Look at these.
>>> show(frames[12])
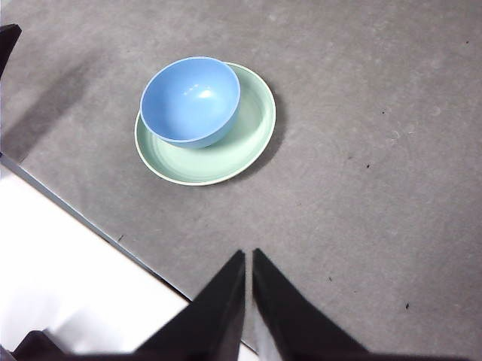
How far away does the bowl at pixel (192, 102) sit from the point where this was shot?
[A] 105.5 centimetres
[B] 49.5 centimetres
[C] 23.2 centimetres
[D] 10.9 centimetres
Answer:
B
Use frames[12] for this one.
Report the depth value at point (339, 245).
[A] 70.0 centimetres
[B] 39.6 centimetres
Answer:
B
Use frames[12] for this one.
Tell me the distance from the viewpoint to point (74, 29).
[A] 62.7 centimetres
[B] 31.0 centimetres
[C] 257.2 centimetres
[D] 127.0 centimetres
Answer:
A
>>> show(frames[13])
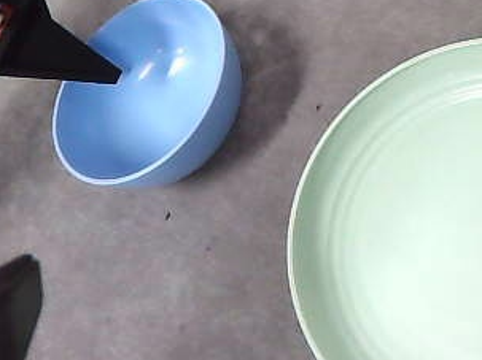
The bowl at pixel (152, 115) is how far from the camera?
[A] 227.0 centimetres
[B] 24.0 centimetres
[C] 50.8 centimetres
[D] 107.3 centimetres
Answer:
C
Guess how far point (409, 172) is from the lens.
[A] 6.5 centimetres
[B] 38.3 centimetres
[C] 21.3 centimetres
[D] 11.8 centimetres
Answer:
B
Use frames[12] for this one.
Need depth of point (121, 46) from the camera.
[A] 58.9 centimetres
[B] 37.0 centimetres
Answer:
A
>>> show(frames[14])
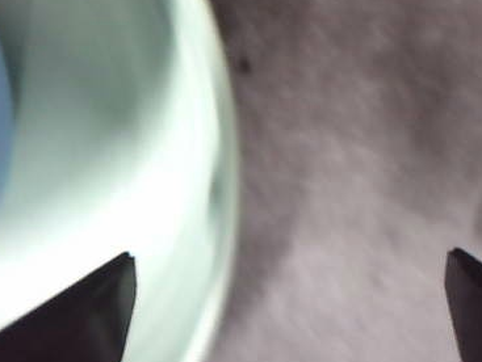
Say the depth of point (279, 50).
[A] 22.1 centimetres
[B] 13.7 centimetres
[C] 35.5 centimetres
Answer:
B
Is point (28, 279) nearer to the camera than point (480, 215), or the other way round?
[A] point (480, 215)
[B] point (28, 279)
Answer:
A
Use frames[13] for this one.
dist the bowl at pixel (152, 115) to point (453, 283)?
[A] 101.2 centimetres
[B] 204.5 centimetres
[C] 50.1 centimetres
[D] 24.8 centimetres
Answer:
D
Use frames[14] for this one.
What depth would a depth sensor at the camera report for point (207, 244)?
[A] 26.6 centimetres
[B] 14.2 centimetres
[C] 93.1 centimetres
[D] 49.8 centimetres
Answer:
B
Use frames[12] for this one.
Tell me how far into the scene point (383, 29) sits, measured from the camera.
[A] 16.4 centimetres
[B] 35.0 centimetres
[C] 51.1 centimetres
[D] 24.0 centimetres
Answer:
C
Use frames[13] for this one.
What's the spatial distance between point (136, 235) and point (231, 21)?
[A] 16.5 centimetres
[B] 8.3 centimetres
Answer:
A
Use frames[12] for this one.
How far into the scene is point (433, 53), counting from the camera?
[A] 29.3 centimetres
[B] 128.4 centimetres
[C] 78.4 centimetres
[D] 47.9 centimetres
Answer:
D
